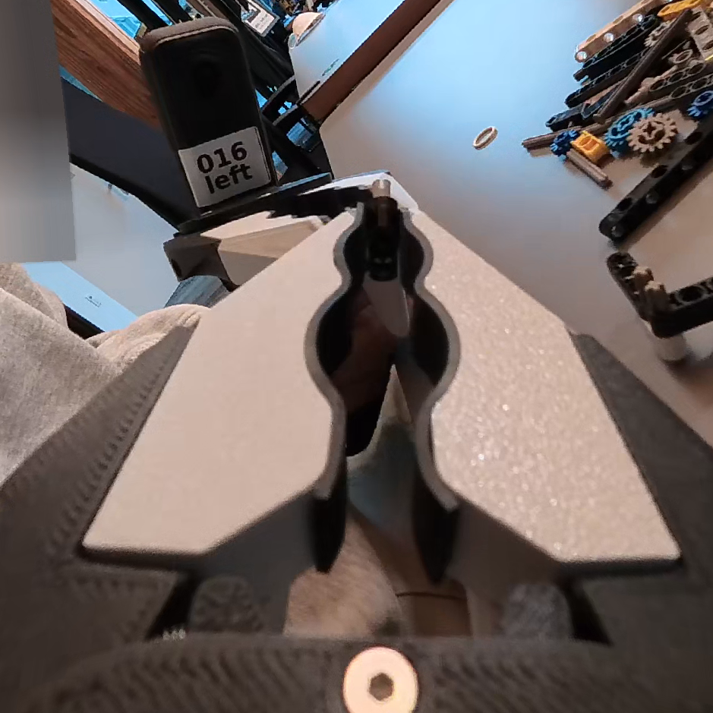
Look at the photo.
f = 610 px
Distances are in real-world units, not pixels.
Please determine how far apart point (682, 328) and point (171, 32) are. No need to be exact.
23 cm
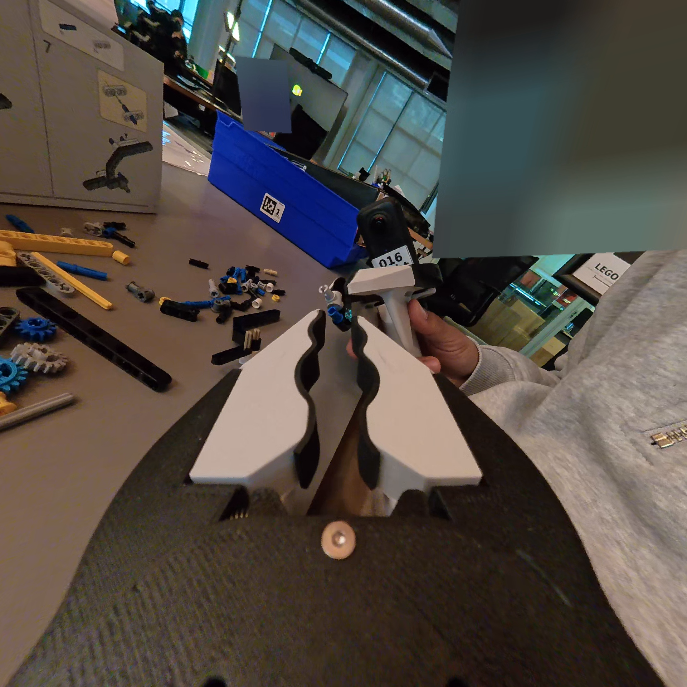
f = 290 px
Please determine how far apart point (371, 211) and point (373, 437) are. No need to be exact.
26 cm
